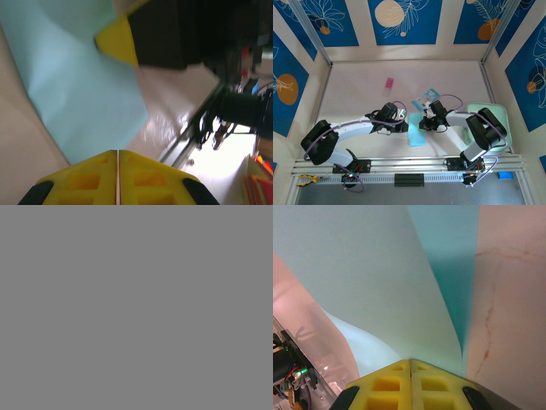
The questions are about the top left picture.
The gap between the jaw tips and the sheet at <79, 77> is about 7.8 cm.
